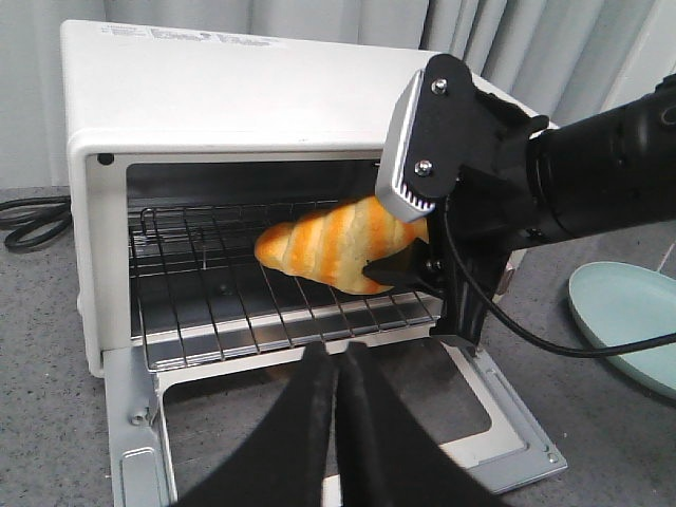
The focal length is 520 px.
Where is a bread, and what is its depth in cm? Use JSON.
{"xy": [327, 247], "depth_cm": 37.5}
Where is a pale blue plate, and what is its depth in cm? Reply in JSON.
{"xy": [623, 303], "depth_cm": 57.1}
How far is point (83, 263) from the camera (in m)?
0.295
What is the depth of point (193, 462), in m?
0.344
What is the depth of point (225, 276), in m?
0.447
